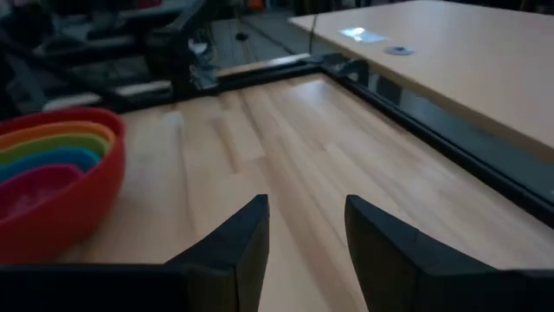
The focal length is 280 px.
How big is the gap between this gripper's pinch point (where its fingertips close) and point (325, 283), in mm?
206

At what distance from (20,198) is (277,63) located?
2.184ft

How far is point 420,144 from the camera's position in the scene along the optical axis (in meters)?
0.47

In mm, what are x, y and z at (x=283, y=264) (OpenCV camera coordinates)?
(5, 116, 302)

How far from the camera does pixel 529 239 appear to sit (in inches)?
11.85

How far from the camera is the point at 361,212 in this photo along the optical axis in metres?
0.09

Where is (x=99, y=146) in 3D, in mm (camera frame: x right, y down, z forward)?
(-244, -16, 377)

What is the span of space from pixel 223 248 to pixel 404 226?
49 millimetres

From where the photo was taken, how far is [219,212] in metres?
0.38

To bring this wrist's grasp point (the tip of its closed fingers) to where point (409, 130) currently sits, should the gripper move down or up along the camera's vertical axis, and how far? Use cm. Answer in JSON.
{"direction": "up", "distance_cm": 6.7}

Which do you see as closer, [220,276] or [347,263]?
[220,276]

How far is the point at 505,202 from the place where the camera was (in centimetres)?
34.6

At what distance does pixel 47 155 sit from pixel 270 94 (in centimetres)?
45.0

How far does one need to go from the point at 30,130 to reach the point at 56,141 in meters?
0.04

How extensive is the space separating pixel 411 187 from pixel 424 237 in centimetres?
34.3

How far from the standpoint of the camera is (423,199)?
0.36 meters

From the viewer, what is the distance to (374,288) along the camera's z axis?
0.08m

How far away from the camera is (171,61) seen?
2.130 ft

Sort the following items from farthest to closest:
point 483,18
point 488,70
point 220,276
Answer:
point 483,18 > point 488,70 > point 220,276

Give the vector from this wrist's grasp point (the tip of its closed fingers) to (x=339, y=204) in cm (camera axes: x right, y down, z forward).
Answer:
(6.9, 4.3, 25.8)

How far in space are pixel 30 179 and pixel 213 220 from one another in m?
0.25

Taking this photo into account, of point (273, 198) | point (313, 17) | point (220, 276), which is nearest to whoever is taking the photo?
point (220, 276)

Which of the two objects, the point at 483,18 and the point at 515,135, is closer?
the point at 515,135

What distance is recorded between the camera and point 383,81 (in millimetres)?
674

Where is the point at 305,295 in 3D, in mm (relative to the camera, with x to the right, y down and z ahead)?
(26, 134, 272)

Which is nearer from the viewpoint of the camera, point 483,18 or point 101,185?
point 101,185

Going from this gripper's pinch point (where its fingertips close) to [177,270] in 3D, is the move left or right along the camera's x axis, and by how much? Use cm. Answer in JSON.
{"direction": "left", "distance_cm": 2.3}
